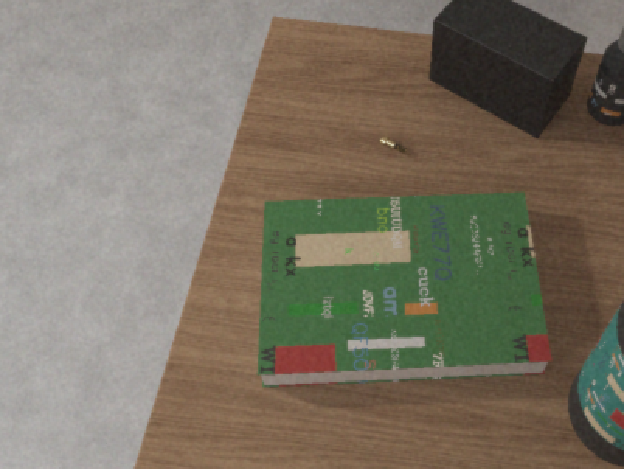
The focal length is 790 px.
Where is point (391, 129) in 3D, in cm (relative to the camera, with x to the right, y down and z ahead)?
(7.8, -10.2, 75.9)

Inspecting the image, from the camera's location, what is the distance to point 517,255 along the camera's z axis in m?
0.649

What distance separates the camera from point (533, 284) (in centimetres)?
63.5

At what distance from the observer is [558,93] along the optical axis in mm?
708

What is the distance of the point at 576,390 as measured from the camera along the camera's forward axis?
0.588 metres

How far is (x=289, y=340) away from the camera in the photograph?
2.069 feet

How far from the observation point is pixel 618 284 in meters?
0.662

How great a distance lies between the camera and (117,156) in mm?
1723

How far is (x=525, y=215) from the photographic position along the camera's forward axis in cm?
66.7

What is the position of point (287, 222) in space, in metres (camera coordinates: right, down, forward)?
(-0.019, -0.010, 0.682)
